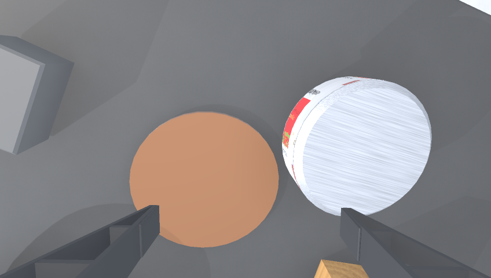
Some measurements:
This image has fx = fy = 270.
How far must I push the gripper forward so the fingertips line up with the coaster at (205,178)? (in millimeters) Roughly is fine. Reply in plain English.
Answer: The approach-axis offset between the TCP and the coaster is 60 mm.
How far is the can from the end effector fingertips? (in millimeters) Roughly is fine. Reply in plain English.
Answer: From the end effector fingertips to the can it is 76 mm.
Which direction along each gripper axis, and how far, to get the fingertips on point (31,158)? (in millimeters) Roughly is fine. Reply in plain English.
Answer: The gripper-frame move from the fingertips to point (31,158) is 136 mm to the left, 18 mm up and 47 mm forward.
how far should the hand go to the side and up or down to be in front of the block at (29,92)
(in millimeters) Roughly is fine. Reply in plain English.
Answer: The gripper is lined up with the block at (29,92) once it moves 105 mm to the left and 57 mm up.
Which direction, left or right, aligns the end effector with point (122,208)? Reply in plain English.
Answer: Point (122,208) lies to the gripper's left.
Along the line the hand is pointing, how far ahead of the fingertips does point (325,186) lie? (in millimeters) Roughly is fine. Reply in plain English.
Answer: The forward offset of point (325,186) from the gripper's fingertips along the gripper's axis is 38 mm.
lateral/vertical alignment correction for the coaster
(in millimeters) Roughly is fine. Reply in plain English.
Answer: The planar move that aligns the end effector with the coaster is 30 mm to the left and 3 mm up.
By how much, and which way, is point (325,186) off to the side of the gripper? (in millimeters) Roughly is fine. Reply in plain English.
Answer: I need to move sideways to line up with point (325,186), and the move is 44 mm to the right.
